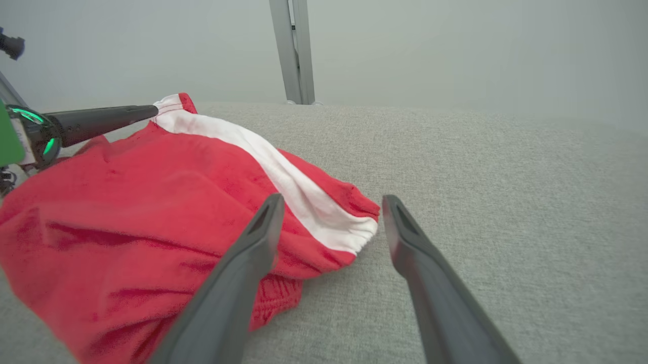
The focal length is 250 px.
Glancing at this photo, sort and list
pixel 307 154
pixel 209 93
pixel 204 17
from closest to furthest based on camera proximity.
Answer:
1. pixel 307 154
2. pixel 204 17
3. pixel 209 93

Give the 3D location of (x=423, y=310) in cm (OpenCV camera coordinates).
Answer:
(2.7, 3.5, 6.7)

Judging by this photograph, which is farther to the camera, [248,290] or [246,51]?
[246,51]

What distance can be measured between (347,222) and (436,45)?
0.53 metres

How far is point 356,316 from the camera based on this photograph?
0.13 metres

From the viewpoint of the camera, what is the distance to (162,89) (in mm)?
691

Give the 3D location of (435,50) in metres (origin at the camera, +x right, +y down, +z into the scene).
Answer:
(0.235, -0.270, 0.520)

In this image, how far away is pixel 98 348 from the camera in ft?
0.29

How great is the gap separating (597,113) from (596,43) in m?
0.17

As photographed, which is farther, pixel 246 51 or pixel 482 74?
pixel 246 51

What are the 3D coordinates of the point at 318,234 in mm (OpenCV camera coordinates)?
(-2, 30, 138)

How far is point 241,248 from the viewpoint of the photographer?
0.08 metres

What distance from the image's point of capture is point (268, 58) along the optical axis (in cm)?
59.0

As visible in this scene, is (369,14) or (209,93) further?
(209,93)

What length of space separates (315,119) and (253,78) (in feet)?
1.35

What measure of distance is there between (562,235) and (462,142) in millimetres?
114

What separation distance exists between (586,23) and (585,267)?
571mm

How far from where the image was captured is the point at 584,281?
0.14 meters

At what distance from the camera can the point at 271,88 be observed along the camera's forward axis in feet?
2.09

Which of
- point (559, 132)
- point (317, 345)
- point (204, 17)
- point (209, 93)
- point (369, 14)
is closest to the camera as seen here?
point (317, 345)

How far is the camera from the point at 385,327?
4.87 inches

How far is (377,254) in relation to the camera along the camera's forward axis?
0.15 metres

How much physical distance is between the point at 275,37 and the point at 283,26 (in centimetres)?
3.0
